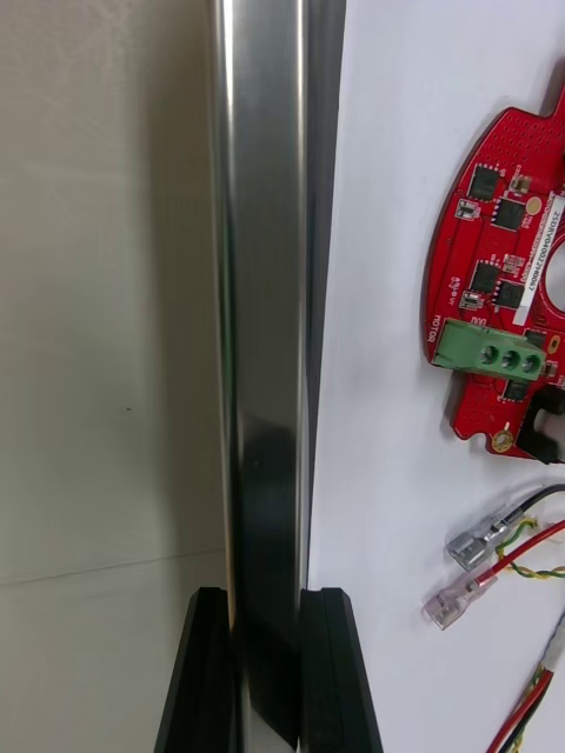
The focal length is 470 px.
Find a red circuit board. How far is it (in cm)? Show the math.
Location: (494, 294)
Endpoints: (493, 120), (493, 453)
Size in the image = 453 - 120 = 333 px
Actual size ≈ 9.5 cm
Depth = focal length * actual size / size in the image = 470 * 9.5 / 333 = 13.4 cm
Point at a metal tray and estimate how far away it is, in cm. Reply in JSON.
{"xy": [261, 294], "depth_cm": 6.6}
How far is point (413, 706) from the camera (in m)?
0.186
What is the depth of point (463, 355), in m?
0.125
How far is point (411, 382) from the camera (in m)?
0.142
